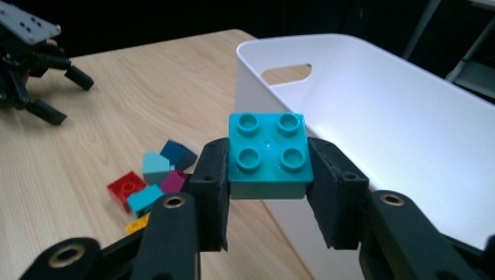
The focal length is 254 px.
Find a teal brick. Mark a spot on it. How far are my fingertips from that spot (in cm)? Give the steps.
Where the fingertips would meet: at (267, 159), depth ≈ 11.2 cm
Teal brick: at (268, 153), depth ≈ 9.8 cm
Ahead = object depth - fingertip depth = 9.8 - 11.2 = -1.4 cm
Right of the fingertips ≈ -0.1 cm
Down from the fingertips ≈ -0.3 cm
Straight-line distance = √(ahead² + right² + down²) = √((-1.4)² + (-0.1)² + (-0.3)²) = 1.4 cm
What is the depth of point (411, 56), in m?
1.862
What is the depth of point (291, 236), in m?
0.246
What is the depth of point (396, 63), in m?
0.288
